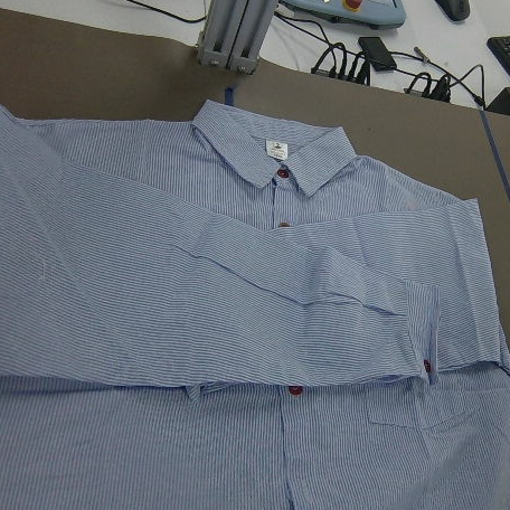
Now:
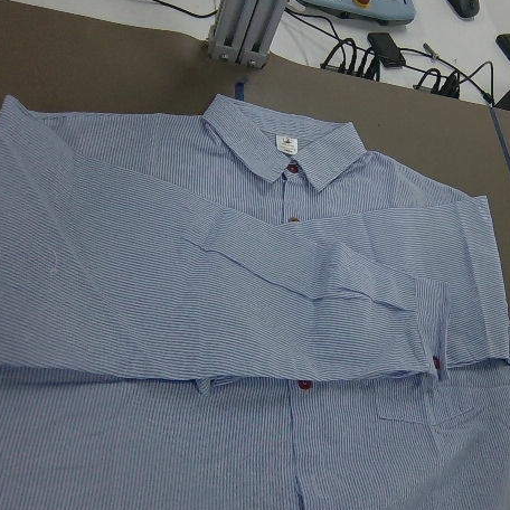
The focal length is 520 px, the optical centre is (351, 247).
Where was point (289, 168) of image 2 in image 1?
[279, 173]
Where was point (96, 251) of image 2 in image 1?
[85, 258]
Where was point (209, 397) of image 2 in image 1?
[199, 404]
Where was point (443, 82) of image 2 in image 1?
[434, 85]
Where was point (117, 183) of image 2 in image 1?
[107, 190]
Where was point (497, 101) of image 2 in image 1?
[488, 104]
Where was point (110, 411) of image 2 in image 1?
[99, 419]
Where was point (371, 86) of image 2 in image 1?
[362, 91]
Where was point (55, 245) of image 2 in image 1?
[43, 253]
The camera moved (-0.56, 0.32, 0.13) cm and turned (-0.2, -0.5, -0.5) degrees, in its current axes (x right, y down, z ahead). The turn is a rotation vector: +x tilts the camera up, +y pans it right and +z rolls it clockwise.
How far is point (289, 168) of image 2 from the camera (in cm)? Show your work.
Same point in image 1: (279, 173)
Lens distortion: small
Without the rotation = (279, 173) rotated by (0.2, 0.5, 0.5) degrees = (284, 171)
Disparity in x = 284 - 289 = -5 px, too small to triangulate
Depth by eye ~ 58.0 cm
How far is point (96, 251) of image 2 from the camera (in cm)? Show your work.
Same point in image 1: (85, 258)
Lens distortion: small
Without the rotation = (85, 258) rotated by (0.2, 0.5, 0.5) degrees = (91, 254)
Disparity in x = 91 - 96 = -5 px, too small to triangulate
Depth by eye ~ 44.3 cm
